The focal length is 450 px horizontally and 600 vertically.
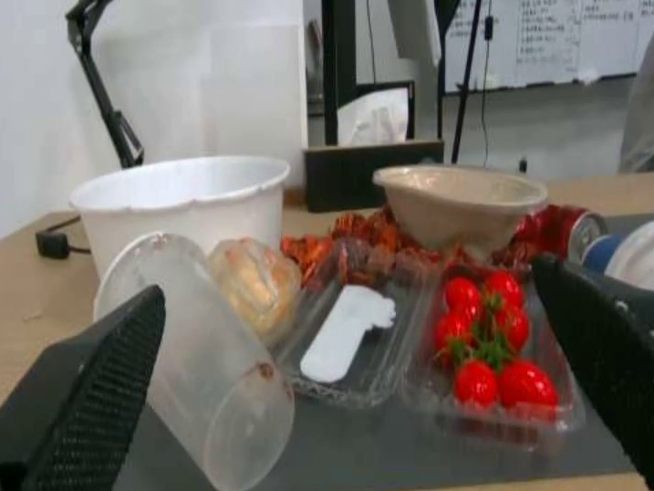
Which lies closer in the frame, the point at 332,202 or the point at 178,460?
the point at 178,460

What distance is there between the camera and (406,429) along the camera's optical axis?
0.913ft

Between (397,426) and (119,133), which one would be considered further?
(119,133)

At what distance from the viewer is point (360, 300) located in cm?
39.4

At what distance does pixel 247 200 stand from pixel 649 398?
348 mm

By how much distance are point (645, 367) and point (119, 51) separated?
0.83 m

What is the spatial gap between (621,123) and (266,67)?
3.00 meters

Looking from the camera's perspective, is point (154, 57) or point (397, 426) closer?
point (397, 426)

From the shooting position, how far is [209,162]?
0.57 m

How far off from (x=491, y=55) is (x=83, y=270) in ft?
8.14

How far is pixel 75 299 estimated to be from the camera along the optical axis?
466 mm

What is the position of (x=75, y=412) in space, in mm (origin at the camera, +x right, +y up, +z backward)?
(-46, -23, -79)

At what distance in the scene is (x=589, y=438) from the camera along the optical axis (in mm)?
264

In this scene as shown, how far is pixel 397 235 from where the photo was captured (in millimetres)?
512

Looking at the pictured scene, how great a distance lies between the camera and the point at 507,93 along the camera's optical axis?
2.86 meters

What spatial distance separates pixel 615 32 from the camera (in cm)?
255.2

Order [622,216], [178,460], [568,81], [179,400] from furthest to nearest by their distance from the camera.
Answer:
[568,81] → [622,216] → [178,460] → [179,400]

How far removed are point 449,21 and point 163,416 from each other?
4.281 feet

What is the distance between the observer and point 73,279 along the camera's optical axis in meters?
0.52

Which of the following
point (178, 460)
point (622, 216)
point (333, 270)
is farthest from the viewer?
point (622, 216)

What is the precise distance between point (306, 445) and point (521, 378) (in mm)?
131

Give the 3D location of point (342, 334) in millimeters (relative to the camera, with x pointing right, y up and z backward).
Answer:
(13, -53, -349)

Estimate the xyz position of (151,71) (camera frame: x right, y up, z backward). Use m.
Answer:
(-0.304, 0.226, -0.762)
